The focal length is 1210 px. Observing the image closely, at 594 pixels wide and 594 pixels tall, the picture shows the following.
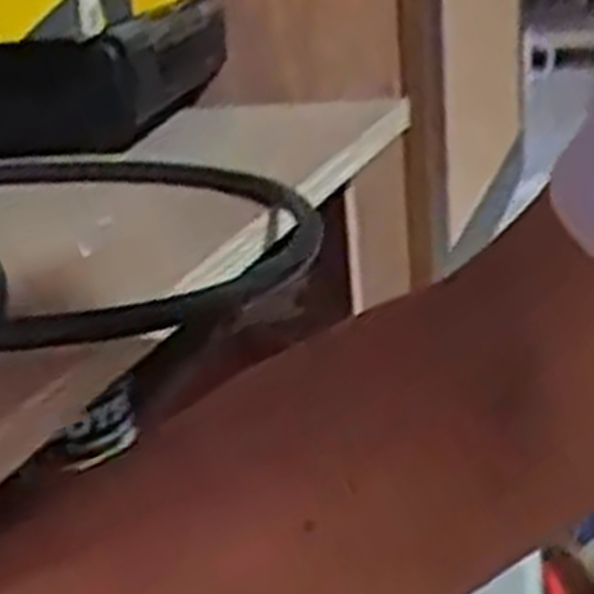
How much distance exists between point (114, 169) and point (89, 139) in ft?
0.193

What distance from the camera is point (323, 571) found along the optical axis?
356 millimetres

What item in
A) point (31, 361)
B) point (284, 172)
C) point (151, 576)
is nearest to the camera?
point (151, 576)

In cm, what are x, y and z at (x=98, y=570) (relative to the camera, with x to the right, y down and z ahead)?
(-5.7, 7.8, 33.9)

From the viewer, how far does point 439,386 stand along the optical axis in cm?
36.3

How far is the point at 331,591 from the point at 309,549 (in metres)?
0.017

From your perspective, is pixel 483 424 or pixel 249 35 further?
pixel 249 35

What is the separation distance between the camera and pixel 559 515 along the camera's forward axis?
1.234 feet

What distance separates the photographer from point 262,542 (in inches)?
13.61

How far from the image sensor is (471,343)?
0.369m

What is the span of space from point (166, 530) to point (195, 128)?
558mm

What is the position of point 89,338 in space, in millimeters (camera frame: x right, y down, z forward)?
(-69, 14, 394)

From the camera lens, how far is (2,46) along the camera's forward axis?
25.66 inches

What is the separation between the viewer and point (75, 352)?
0.391m

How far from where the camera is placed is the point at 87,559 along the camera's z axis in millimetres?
339

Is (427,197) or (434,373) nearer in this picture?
(434,373)

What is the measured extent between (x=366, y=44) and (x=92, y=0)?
0.431m

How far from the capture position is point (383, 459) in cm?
35.4

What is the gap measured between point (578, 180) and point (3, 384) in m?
0.186

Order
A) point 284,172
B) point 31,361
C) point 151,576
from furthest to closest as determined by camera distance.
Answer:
point 284,172
point 31,361
point 151,576

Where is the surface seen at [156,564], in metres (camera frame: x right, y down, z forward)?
(-0.040, 0.077, 0.341)

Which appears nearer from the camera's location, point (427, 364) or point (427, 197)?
point (427, 364)

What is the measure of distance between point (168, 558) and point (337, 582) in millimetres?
53
